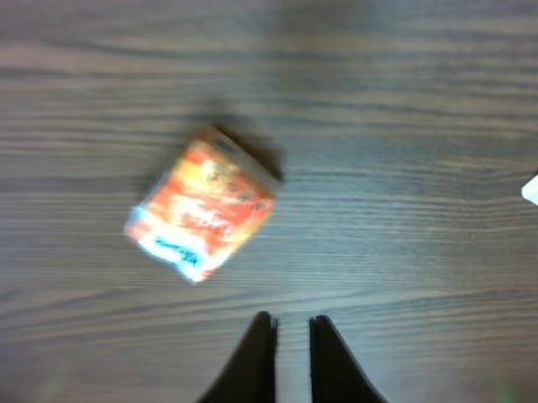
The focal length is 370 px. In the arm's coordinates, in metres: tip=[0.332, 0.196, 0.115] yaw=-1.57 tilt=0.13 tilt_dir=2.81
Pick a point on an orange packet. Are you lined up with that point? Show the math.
Orange packet: at (205, 208)
Spot straight below the gripper: (313, 151)
Gap right in the image ≈ -0.052 m
Gap up in the image ≈ -0.018 m
Image right, in the arm's axes = (cos(yaw), sin(yaw)) = (cos(-1.57), sin(-1.57)) = (0.001, -1.000)
Image up, in the arm's axes = (-sin(yaw), cos(yaw)) = (1.000, 0.001)
Move = gap right * image right + gap up * image up = -0.052 * (0.001, -1.000) + (-0.018) * (1.000, 0.001) = (-0.018, 0.052) m
Goal = tip + move = (0.332, 0.196) + (-0.018, 0.052) = (0.314, 0.248) m
Distance to move = sqrt((-0.018)^2 + 0.052^2) = 0.055 m
Lined up (within 0.02 m)? 0.055 >= 0.02, so no
